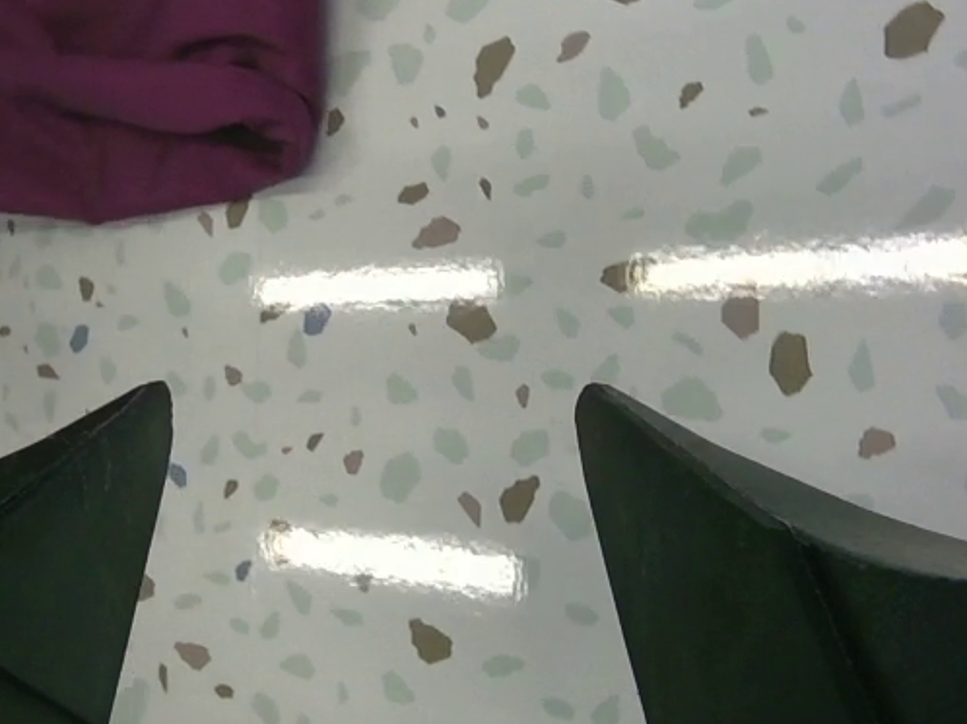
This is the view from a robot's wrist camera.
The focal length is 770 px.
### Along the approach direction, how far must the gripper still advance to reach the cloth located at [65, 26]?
Still 25.3 centimeters.

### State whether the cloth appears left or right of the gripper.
Confirmed: left.

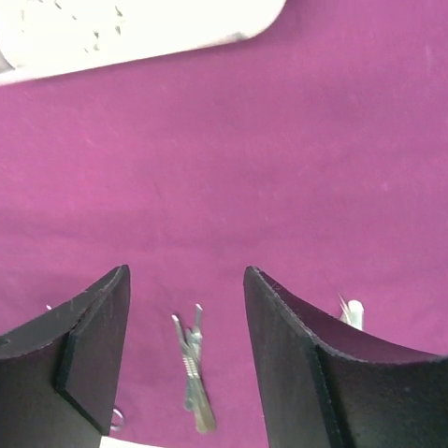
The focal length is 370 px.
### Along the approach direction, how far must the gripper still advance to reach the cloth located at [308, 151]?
Still 12.2 centimeters.

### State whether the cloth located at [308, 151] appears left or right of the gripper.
Confirmed: right.

